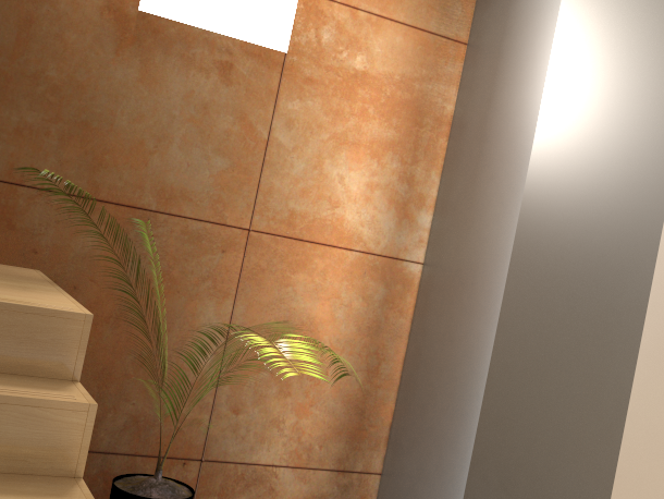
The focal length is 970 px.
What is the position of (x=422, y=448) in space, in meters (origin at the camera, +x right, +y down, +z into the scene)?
(0.37, 0.80, 3.91)

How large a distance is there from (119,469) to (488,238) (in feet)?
5.42

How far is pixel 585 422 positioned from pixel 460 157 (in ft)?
4.60

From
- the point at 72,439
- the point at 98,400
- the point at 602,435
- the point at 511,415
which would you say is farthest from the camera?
the point at 98,400

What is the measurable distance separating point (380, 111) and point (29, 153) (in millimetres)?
1402

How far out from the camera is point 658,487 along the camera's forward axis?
2.48 m

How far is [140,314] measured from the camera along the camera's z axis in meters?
3.67

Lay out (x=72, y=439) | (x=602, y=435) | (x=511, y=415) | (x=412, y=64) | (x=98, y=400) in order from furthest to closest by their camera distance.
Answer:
1. (x=412, y=64)
2. (x=98, y=400)
3. (x=511, y=415)
4. (x=602, y=435)
5. (x=72, y=439)

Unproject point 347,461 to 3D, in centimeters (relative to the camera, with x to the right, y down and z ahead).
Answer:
(7, 89, 410)

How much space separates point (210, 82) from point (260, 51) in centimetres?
24

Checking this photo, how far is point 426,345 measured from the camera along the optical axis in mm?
4016

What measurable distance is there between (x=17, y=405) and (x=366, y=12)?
2281 mm

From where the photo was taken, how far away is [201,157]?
3.71m

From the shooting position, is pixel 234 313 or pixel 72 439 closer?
pixel 72 439

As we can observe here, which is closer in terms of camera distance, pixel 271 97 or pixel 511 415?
pixel 511 415

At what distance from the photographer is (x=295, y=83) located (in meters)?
3.83

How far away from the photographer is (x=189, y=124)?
3675mm

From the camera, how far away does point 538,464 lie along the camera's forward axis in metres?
3.13

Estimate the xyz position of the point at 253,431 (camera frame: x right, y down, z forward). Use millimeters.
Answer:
(-313, 727, 3907)

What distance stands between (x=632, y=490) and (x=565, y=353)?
2.05ft

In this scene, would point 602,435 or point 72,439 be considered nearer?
point 72,439

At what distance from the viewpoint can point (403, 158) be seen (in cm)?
407

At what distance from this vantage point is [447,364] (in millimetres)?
3846
